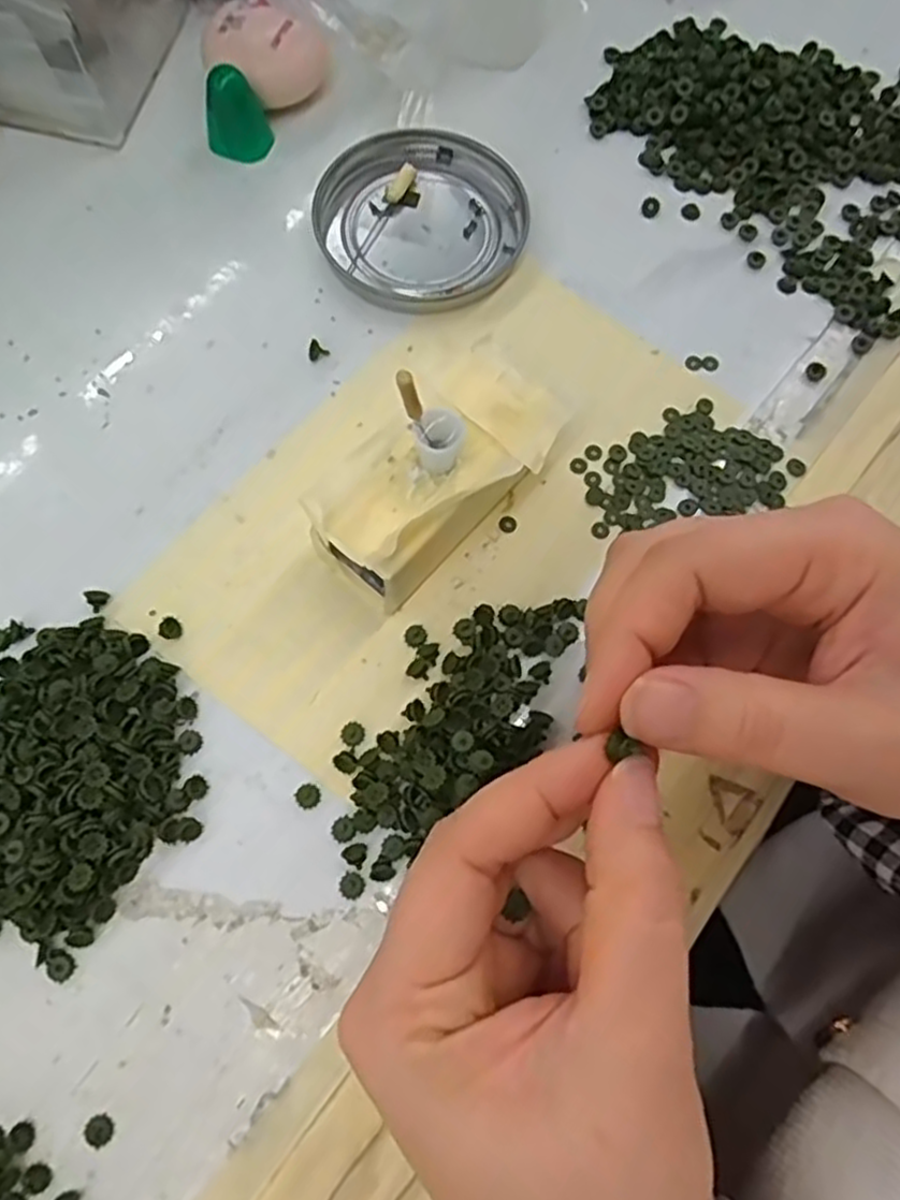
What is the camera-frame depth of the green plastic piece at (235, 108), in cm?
30.0
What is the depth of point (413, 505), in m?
0.223
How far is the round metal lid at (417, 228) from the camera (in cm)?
29.5
